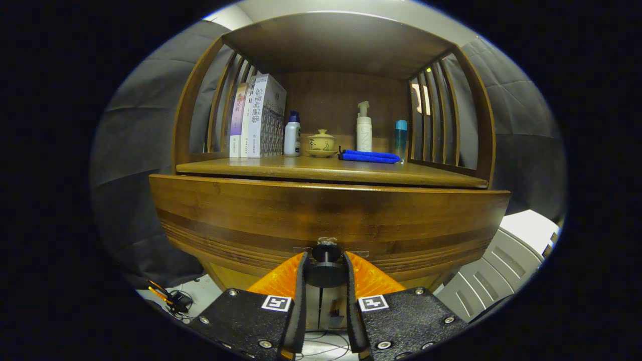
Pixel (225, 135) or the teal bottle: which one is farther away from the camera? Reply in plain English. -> Of the two, pixel (225, 135) and the teal bottle, the farther is the teal bottle.
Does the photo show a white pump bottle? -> Yes
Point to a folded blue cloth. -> (368, 157)
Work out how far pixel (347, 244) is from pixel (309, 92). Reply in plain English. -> The estimated distance from pixel (309, 92) to pixel (347, 244) is 54.6 cm.
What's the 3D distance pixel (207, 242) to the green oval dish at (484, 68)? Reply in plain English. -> I can't find the green oval dish in this picture.
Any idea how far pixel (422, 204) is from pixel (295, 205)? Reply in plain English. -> Taking depth into account, pixel (422, 204) and pixel (295, 205) are 13.3 cm apart.
